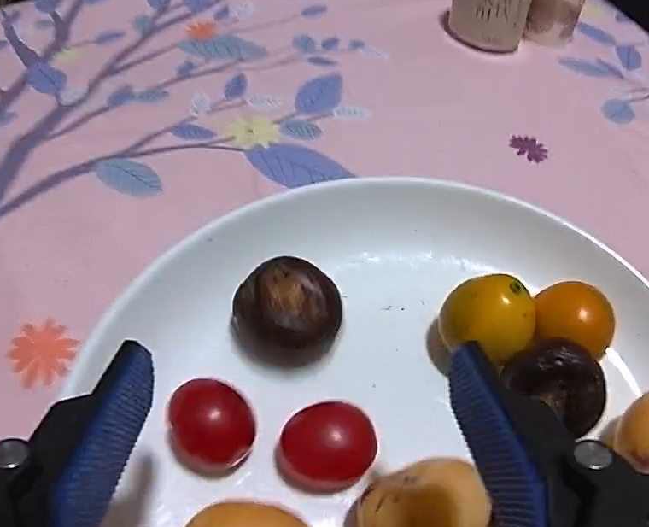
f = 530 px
- How far back from the lens is the dark fruit at 286,311?
- Approx. 0.192 m
- Can you tell how far the white plate at 638,332 is from the camera?
- Approx. 0.204 m
- Tell me by how much the spot at pixel 599,81 is farther from the camera than the spot at pixel 24,167.
- Approx. 0.112 m
